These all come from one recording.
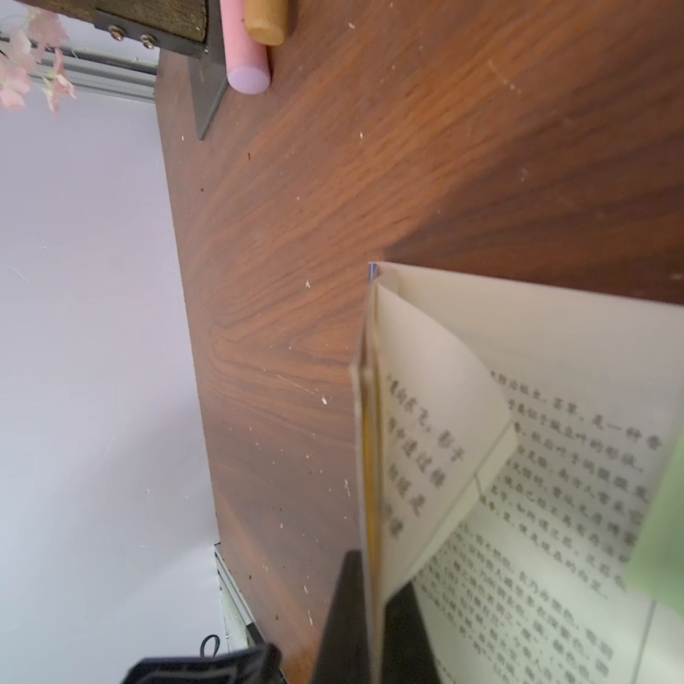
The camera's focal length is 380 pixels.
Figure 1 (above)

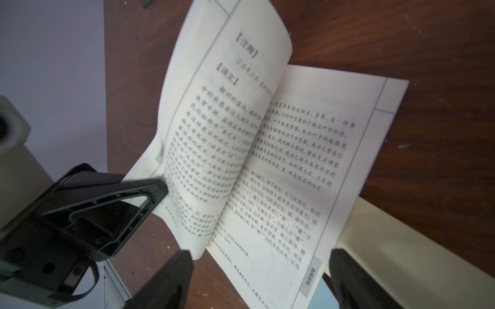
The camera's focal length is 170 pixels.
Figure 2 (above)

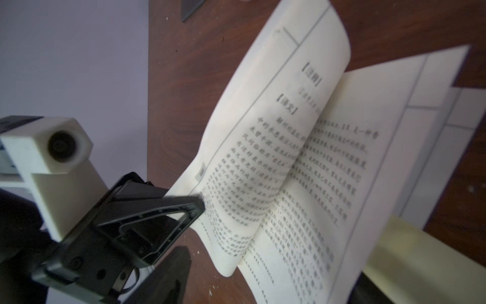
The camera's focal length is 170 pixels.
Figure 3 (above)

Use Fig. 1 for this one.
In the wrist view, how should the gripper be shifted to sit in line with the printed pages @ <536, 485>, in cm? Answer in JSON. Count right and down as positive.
{"right_cm": 5.3, "down_cm": -0.3}
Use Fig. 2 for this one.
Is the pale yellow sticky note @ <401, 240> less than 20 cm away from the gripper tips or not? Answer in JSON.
{"result": true}
